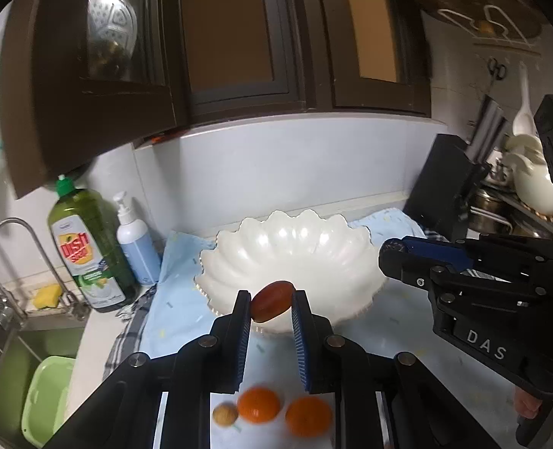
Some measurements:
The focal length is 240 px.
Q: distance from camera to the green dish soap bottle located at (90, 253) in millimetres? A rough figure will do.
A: 284 mm.
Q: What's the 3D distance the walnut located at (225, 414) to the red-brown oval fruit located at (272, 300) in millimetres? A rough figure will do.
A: 176 mm.
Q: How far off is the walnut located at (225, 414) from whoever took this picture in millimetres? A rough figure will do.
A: 179 mm.
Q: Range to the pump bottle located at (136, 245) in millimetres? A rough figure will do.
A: 344 mm.
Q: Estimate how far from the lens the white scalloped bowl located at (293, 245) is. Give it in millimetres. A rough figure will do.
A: 443 mm.
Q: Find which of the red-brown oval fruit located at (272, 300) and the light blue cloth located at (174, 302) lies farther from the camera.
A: The light blue cloth.
